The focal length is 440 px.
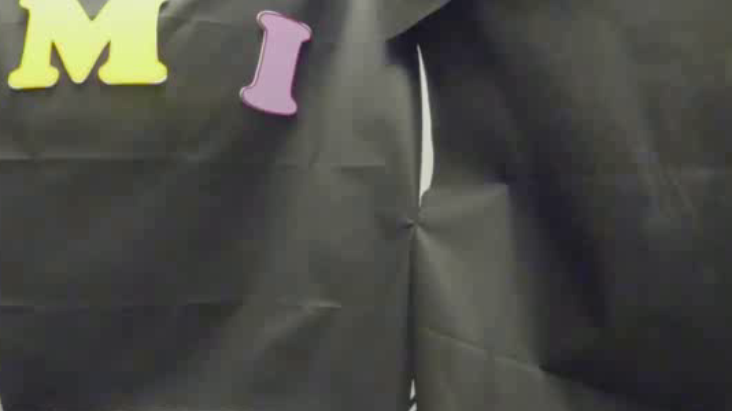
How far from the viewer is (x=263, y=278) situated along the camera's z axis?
1.081m

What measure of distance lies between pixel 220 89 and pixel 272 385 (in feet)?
2.910

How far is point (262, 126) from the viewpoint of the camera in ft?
3.565

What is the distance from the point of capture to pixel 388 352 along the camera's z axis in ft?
3.611

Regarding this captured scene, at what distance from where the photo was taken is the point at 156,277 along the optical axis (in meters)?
0.967

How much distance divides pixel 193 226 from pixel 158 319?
290 millimetres

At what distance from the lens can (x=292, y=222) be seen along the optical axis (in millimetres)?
1115

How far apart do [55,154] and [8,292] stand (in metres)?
0.422

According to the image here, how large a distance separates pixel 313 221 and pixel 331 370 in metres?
0.451

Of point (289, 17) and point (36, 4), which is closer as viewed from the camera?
point (36, 4)

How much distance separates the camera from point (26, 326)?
2.688 feet

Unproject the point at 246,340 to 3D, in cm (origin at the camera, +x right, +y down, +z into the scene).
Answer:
(-29.7, 39.8, 105.6)

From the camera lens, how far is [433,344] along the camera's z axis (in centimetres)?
109.7

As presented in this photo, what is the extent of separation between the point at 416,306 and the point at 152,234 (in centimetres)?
71.8

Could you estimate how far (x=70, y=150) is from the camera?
0.839m

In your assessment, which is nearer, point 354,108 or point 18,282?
point 18,282

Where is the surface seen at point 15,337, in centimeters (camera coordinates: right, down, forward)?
(-85.9, 37.6, 80.2)

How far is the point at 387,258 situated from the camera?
1.176 meters

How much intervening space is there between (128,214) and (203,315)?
351mm

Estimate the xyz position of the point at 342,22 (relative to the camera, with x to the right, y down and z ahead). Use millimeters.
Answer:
(-26, -620, 1215)
